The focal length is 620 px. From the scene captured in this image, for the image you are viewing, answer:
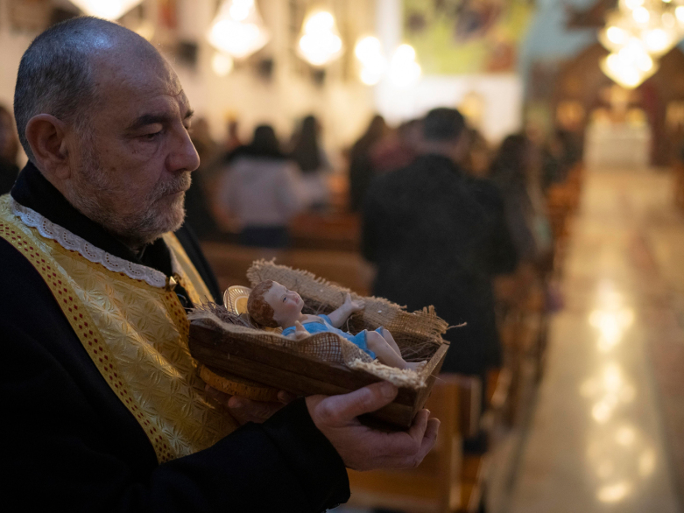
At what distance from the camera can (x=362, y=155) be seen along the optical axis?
5841mm

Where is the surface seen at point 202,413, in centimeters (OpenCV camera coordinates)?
(-27, 30, 120)

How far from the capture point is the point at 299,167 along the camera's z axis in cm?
777

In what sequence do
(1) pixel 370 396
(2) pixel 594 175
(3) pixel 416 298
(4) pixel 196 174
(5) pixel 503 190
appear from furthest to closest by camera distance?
(2) pixel 594 175, (4) pixel 196 174, (5) pixel 503 190, (3) pixel 416 298, (1) pixel 370 396

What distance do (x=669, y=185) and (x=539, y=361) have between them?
16.3 m

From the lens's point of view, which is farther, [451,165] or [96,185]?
[451,165]

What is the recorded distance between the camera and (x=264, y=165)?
501 centimetres

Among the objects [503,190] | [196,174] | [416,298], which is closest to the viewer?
[416,298]

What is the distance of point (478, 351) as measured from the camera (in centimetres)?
277

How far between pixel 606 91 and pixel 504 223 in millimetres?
23072

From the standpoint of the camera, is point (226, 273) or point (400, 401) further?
point (226, 273)

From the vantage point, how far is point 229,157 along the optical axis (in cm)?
514

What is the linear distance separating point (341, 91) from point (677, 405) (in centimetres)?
1500

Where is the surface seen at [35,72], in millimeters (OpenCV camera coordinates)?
(-561, -338, 1131)

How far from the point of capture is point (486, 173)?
15.2 feet

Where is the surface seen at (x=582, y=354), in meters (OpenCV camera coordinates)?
(2.18, 0.88, 5.68)

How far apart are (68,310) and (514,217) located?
2.36m

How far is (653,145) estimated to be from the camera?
23.1 m

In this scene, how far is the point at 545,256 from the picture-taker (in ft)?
15.5

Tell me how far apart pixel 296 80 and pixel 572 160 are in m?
6.88

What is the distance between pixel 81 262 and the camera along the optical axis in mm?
1159

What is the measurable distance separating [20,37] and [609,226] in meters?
10.4

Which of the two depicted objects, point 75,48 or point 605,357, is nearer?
point 75,48
